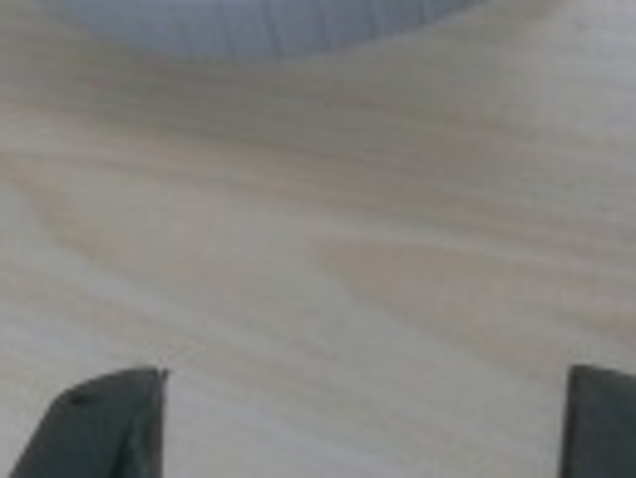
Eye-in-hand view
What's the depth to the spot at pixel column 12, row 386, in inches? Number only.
7.6

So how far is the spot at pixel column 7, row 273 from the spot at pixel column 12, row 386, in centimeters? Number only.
2.7

